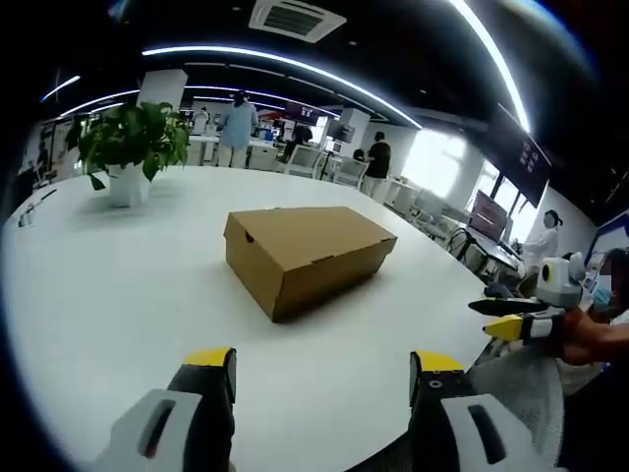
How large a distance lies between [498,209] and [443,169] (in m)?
3.82

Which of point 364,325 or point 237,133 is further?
point 237,133

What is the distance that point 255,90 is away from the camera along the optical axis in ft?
14.18

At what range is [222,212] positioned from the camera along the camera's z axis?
48.6 cm

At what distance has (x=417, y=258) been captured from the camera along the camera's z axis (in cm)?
61.9

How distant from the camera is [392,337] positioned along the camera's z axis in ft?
0.98

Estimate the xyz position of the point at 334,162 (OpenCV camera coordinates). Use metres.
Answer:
(0.191, -1.696, 3.478)

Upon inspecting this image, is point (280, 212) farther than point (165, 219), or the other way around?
point (165, 219)

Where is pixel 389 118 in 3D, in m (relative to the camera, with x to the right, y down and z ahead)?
(1.793, -3.773, 4.542)

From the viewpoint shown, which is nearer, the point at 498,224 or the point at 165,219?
the point at 165,219

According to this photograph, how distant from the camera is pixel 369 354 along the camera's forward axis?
0.26 meters

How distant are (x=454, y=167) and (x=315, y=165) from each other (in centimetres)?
323.6

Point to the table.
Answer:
(98, 295)

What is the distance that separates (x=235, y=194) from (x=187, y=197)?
0.17m

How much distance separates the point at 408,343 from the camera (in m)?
0.29

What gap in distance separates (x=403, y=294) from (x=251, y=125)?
2690 mm

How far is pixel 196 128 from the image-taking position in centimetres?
358.6

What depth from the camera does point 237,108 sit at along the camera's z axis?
190.9cm
